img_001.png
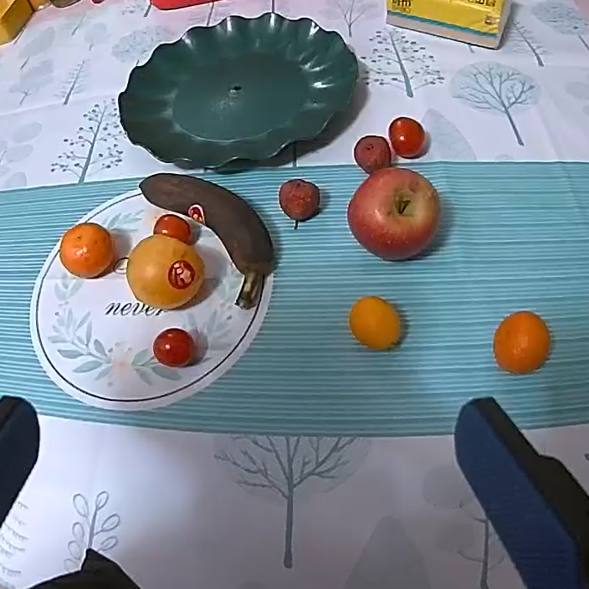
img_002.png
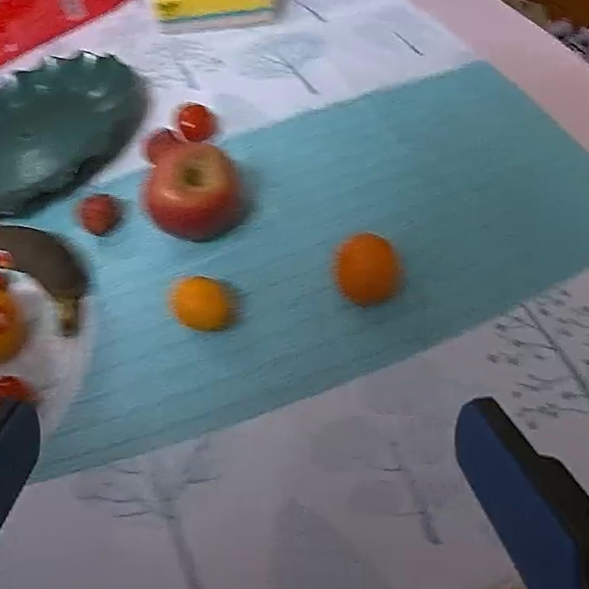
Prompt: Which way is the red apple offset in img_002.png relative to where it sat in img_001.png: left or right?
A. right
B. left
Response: B

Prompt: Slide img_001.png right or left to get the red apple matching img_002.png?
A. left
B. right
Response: A

